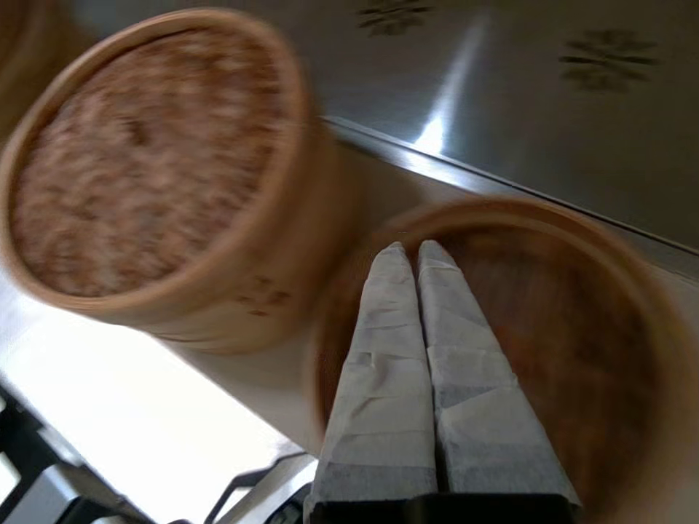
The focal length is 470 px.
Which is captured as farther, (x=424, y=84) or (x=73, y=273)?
(x=424, y=84)

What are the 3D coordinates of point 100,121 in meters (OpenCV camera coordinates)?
(-0.200, -0.113, 0.386)

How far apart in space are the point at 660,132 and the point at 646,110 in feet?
0.093

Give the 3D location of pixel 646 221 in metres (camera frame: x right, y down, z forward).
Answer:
(0.264, -0.036, 0.399)

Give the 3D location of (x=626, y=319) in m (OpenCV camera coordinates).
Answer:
(0.214, 0.045, 0.348)

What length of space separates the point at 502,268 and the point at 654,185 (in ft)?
0.536

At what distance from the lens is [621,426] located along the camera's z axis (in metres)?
0.325

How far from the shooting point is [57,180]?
0.382 metres

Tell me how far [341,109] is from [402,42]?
11.4 cm

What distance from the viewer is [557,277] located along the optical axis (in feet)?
1.242

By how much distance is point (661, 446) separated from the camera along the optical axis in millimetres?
292

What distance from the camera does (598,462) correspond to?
321 mm

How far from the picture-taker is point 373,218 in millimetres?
492

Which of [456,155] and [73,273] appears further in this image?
[456,155]

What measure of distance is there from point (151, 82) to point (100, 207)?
11.1cm

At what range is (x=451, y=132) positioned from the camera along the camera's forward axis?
0.500 metres

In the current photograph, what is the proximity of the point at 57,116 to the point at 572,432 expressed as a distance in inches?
19.33

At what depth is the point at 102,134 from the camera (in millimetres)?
381

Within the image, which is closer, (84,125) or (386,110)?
(84,125)

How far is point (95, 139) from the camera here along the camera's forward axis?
1.251 feet

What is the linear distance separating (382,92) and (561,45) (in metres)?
0.202
